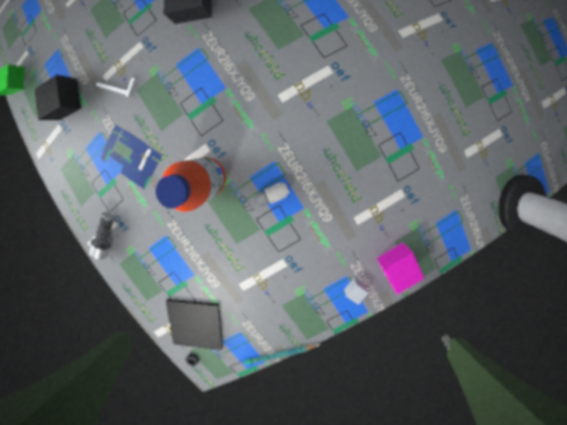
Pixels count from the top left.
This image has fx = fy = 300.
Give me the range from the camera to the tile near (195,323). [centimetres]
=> Approx. 40 cm
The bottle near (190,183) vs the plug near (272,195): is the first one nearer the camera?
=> Yes
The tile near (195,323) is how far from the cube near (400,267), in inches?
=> Approx. 11 in
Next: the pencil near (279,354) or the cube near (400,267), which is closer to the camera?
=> The cube
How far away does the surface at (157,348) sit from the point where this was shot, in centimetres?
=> Approx. 156 cm
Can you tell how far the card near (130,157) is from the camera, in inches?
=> Approx. 14 in
